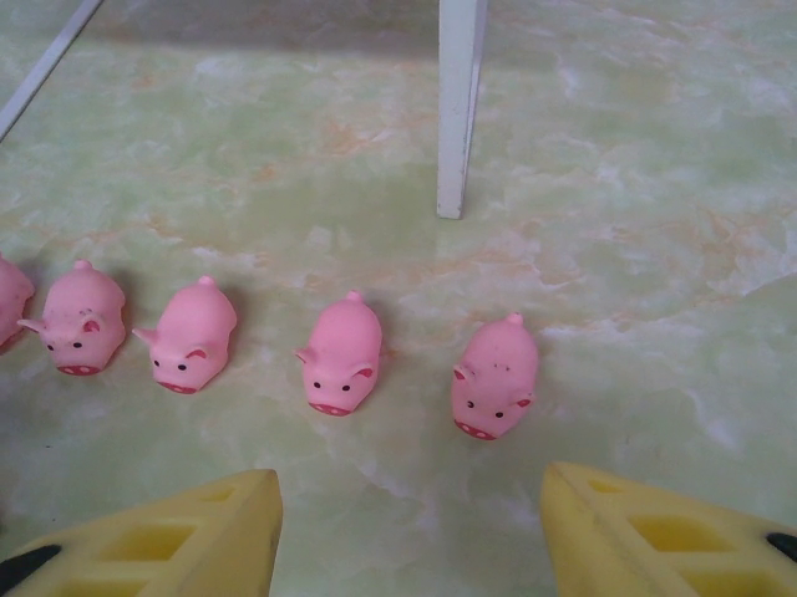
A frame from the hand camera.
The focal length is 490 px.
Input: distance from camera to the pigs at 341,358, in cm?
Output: 19.1 centimeters
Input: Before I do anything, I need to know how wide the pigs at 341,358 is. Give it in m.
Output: 0.032 meters
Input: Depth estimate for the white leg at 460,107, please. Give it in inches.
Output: 7.2 inches
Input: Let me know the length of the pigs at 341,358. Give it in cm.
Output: 4.5 centimeters
